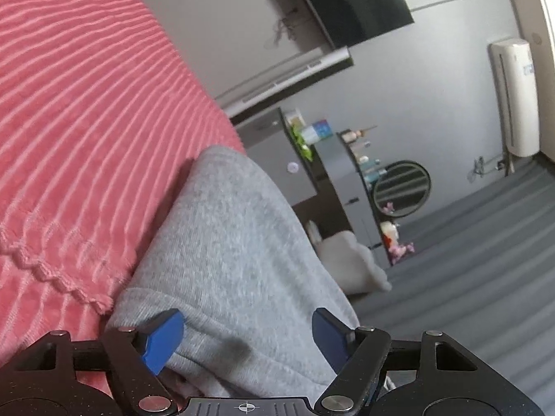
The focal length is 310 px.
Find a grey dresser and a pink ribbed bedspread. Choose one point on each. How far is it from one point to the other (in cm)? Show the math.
Grey dresser: at (266, 141), depth ≈ 138.8 cm
Pink ribbed bedspread: at (61, 119), depth ≈ 17.3 cm
Difference across the image ≈ 43.5 cm
Depth difference = 138.8 - 17.3 = 121.5 cm
Total distance = √(difference across the image² + depth difference²) = √(43.5² + 121.5²) = 129.1 cm
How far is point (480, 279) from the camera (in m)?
1.424
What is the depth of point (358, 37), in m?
1.338
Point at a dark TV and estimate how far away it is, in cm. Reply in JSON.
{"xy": [358, 3], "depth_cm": 120.6}
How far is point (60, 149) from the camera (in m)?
0.167
